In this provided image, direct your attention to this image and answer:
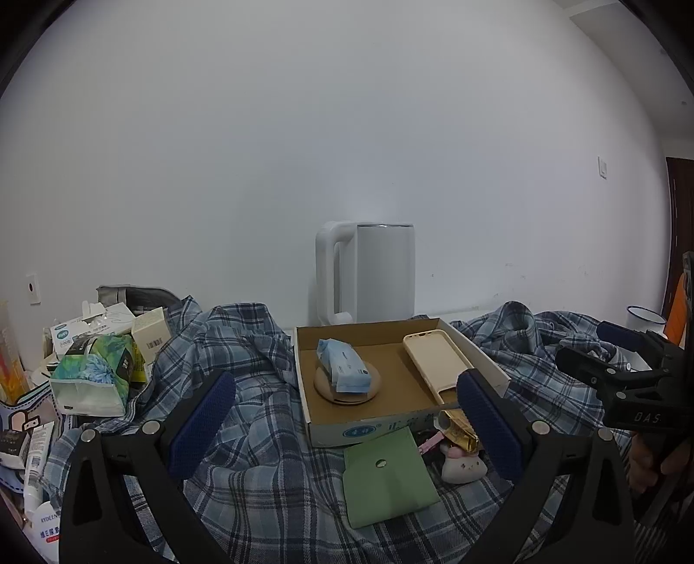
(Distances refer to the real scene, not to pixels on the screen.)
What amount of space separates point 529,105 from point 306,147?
684 mm

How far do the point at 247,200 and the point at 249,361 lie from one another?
29.8 centimetres

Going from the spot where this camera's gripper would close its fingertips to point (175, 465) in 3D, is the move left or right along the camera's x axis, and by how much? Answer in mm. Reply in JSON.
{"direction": "left", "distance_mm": 49}

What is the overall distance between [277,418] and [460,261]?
20.91 inches

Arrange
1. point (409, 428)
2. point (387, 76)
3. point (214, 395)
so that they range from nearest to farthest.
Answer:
1. point (214, 395)
2. point (409, 428)
3. point (387, 76)

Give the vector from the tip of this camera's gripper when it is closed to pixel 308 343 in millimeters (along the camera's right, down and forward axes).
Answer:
(-56, 39, 248)

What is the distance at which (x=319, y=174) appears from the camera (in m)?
0.473

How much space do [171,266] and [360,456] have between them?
1.566 feet

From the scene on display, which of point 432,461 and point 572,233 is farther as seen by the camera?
point 572,233

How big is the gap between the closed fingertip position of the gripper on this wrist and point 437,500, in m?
0.134

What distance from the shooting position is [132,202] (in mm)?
390

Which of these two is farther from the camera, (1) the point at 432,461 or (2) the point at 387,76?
(2) the point at 387,76

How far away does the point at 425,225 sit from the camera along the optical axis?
0.547 meters

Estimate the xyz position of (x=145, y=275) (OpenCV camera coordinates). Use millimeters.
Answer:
(-415, -36, 435)

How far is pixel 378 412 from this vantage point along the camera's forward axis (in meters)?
0.275

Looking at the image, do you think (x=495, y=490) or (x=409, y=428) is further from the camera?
(x=409, y=428)

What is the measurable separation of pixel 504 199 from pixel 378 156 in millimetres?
355

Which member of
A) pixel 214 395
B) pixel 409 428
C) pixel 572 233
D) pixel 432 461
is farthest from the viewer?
pixel 572 233

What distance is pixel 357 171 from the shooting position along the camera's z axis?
0.486 m

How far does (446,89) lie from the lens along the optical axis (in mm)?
459

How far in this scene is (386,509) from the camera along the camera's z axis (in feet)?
0.483

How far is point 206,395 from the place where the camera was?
0.082 m

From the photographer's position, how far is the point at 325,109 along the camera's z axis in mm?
435

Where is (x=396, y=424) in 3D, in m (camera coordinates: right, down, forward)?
(0.047, 0.125, 0.229)

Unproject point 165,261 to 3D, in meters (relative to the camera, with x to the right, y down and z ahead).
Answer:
(-0.364, -0.062, 0.443)

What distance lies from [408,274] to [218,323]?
0.315 m

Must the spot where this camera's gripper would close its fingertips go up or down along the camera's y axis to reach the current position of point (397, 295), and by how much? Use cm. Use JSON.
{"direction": "up", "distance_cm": 3.0}
